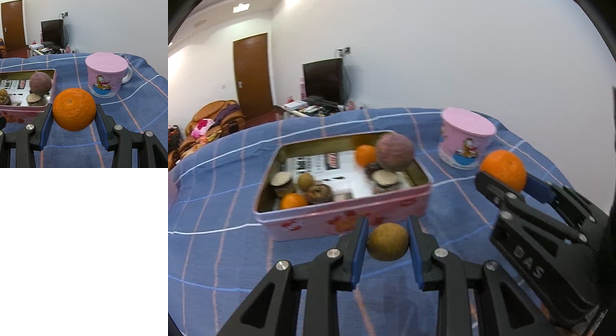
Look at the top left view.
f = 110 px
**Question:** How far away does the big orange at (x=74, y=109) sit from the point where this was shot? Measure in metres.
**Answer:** 0.094 metres

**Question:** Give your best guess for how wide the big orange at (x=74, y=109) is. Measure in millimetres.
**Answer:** 43 millimetres

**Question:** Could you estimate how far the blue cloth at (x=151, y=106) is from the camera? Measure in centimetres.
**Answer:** 17.9 centimetres

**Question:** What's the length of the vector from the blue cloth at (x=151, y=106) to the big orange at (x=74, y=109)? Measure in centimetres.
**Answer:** 18.8 centimetres

